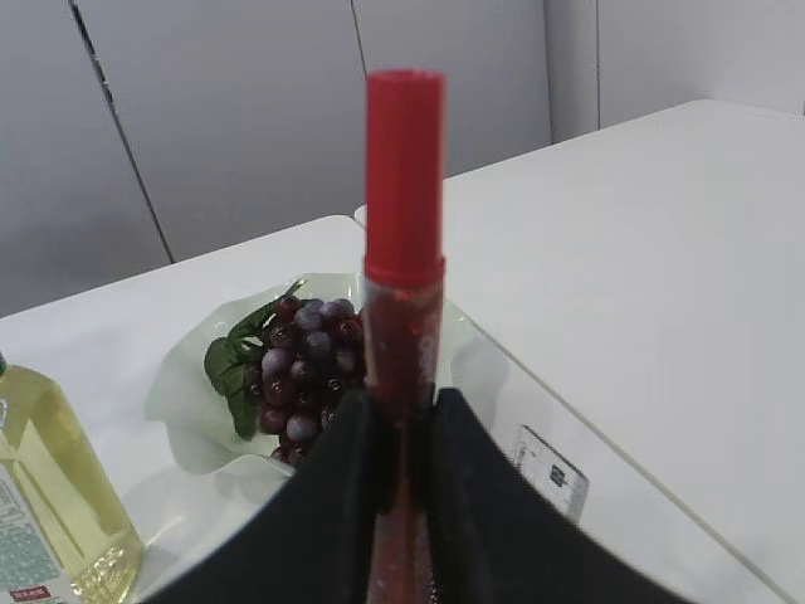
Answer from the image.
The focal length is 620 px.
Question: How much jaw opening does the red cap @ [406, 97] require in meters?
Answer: 0.011 m.

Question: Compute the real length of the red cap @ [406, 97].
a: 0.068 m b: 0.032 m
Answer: b

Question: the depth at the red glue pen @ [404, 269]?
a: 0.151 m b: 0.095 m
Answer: b

